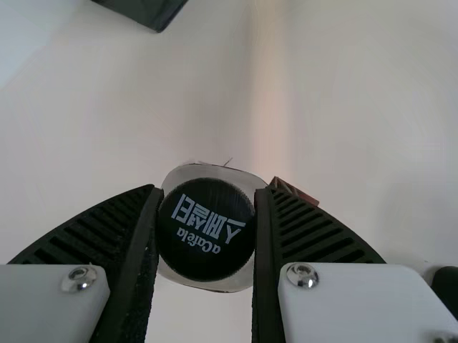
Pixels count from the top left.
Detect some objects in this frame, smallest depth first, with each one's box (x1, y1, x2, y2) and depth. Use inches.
1. black plastic object: [252, 186, 384, 343]; 3.7 in
2. black plastic object: [156, 178, 255, 281]; 4.1 in

